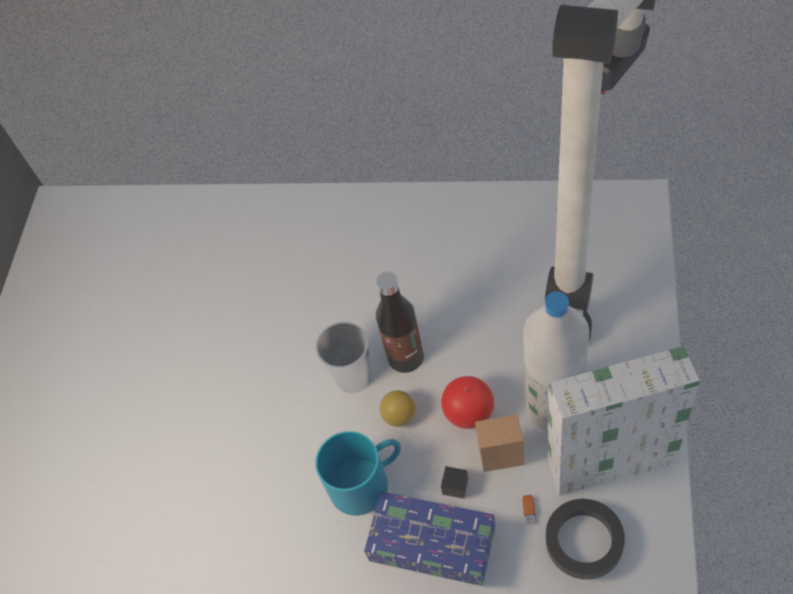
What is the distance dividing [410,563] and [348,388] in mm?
306

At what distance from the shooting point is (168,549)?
1473 mm

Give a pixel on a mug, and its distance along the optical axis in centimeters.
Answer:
(352, 469), 150.0 centimeters

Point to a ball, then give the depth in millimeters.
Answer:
(397, 408), 1489 millimeters

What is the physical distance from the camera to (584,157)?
1218 mm

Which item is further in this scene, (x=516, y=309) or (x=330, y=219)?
(x=330, y=219)

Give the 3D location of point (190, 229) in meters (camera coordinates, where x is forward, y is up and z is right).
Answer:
(1.794, 0.123, -0.378)

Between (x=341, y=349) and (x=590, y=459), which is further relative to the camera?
(x=341, y=349)

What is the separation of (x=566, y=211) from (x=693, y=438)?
124.2cm

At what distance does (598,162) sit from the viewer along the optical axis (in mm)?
2829

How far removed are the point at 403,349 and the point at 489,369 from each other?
151mm

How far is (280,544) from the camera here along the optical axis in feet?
4.774

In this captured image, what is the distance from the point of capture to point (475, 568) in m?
1.349

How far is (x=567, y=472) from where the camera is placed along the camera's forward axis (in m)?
1.369

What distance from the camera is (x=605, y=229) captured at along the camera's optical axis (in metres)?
1.679

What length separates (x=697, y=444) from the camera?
2343 millimetres

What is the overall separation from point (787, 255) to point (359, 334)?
153.3cm

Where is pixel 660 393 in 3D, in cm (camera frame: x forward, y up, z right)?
(121.9, -12.0, 32.9)

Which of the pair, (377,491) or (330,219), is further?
(330,219)
